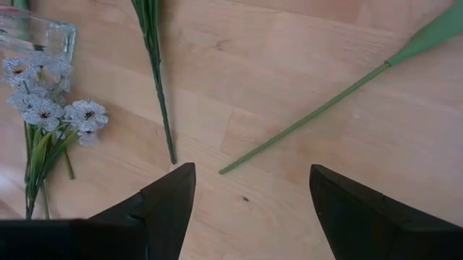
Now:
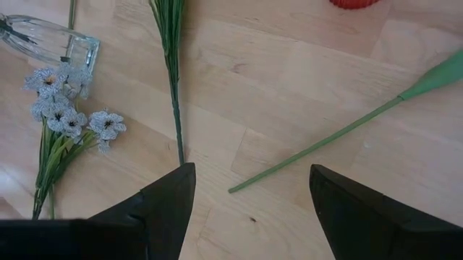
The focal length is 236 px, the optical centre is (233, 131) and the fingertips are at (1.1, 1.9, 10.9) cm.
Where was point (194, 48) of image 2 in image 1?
[174, 27]
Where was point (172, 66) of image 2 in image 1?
[152, 48]
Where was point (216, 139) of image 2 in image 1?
[203, 121]
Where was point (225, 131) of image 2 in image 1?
[212, 111]
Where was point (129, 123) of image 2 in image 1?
[114, 111]
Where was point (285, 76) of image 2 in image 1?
[270, 50]
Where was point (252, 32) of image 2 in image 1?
[233, 6]
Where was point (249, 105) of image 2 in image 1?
[235, 83]
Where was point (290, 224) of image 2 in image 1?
[283, 200]
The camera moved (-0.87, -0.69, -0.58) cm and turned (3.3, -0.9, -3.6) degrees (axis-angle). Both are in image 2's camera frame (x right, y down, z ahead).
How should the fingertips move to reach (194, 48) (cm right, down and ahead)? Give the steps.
Match in image 1: (174, 27)
Lens distortion: small
Without the rotation = (174, 27) rotated by (-3.3, 0.9, 3.6) degrees = (185, 40)
Parallax in x = 185 − 194 = -9 px, too small to triangulate
Depth ≈ 26.2 cm
Right of the camera = (x − centre x) × depth ÷ focal length = (194 − 233) × 26.2 ÷ 236 = -4.3 cm
Down from the camera = (y − centre y) × depth ÷ focal length = (48 − 131) × 26.2 ÷ 236 = -9.2 cm
Offset = (right, down, depth) − fingertips = (-4.3, -9.2, 26.2) − (1.1, 1.9, 10.9) = (-5.4, -11.1, 15.3) cm
Between the fingers? no
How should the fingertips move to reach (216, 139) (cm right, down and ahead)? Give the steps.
Match in image 1: (203, 121)
Lens distortion: small
Without the rotation = (203, 121) rotated by (-3.3, 0.9, 3.6) degrees = (207, 133)
Parallax in x = 207 − 216 = -9 px, too small to triangulate
Depth ≈ 24.9 cm
Right of the camera = (x − centre x) × depth ÷ focal length = (216 − 233) × 24.9 ÷ 236 = -1.8 cm
Down from the camera = (y − centre y) × depth ÷ focal length = (139 − 131) × 24.9 ÷ 236 = 0.8 cm
Offset = (right, down, depth) − fingertips = (-1.8, 0.8, 24.9) − (1.1, 1.9, 10.9) = (-2.9, -1.1, 14.0) cm
Between the fingers? no
